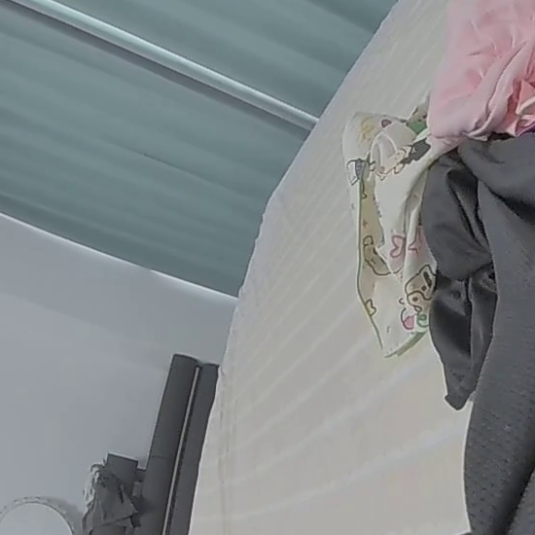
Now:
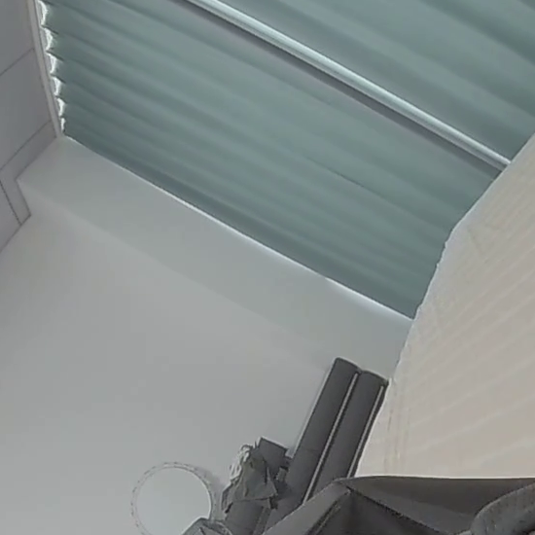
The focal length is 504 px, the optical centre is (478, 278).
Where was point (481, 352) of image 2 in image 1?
[289, 329]
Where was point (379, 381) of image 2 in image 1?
[218, 373]
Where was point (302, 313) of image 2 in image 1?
[129, 312]
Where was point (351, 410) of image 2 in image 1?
[197, 408]
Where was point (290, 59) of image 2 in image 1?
[77, 34]
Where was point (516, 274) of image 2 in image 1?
[317, 239]
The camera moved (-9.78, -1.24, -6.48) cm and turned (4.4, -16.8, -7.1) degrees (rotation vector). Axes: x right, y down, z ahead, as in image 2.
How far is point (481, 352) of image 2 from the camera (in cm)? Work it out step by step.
Same point in image 1: (289, 329)
Lens distortion: too large to triangulate
Depth by eye ≈ 103.8 cm
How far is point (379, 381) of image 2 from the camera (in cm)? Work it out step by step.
Same point in image 1: (218, 373)
Lens distortion: too large to triangulate
Depth by eye ≈ 308.8 cm
